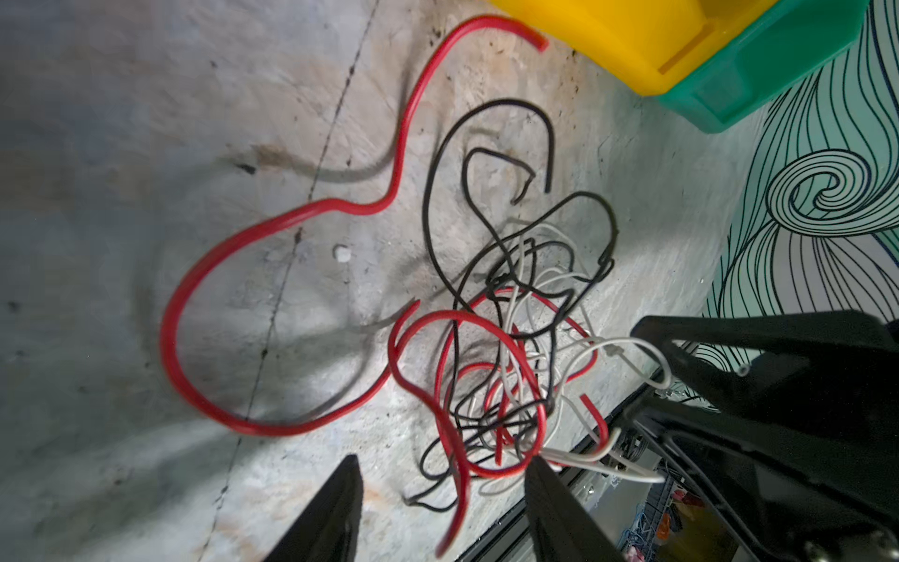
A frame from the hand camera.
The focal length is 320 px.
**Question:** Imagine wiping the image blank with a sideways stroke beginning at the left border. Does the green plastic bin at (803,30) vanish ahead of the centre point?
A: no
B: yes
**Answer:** A

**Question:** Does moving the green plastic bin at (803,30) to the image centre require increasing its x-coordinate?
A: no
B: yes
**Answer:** A

